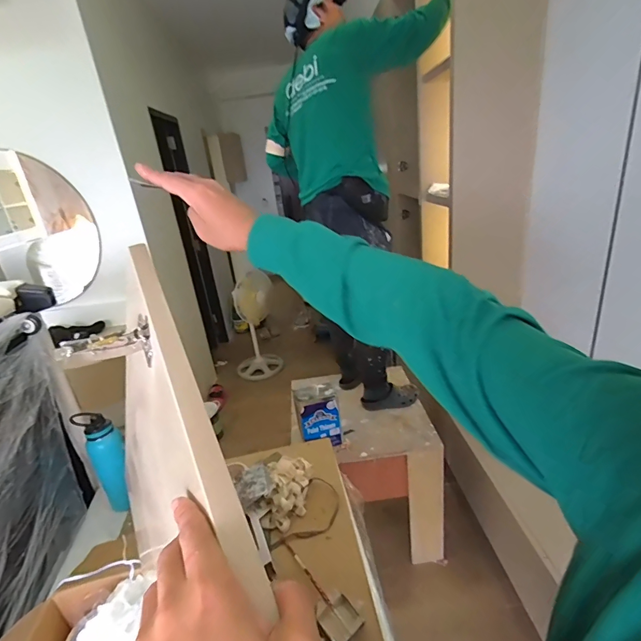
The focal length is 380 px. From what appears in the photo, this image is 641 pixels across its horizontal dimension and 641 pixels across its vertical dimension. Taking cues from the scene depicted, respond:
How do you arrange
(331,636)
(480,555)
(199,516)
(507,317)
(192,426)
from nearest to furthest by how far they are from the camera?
(199,516) < (192,426) < (507,317) < (331,636) < (480,555)

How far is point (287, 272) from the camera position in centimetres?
44.7

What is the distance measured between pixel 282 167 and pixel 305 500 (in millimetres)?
1220

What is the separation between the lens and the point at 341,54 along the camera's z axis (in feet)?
3.978

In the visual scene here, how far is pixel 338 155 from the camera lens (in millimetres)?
1280

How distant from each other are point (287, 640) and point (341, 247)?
0.345 metres

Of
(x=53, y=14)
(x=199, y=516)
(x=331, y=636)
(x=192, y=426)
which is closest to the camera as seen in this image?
(x=199, y=516)

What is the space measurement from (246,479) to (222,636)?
0.925 meters

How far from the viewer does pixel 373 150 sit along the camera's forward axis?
51.53 inches

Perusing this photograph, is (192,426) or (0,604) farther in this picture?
(0,604)

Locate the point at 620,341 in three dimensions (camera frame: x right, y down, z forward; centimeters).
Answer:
(47.0, 3.3, 60.2)

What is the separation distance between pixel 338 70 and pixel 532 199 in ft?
2.757

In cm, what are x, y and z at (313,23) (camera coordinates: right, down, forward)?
(-2.5, -99.9, 128.6)

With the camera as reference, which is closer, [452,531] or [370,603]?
[370,603]

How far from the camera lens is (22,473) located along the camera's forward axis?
828mm

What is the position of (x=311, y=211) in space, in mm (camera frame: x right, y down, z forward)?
(-33, -404, 1408)

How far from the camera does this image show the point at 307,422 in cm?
137.8

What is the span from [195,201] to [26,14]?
2264 mm

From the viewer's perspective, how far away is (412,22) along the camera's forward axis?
1.175 meters

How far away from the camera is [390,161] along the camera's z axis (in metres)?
2.215

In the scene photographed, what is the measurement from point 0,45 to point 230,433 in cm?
241.9

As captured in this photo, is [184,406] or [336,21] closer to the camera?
[184,406]

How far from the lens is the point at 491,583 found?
1563 millimetres
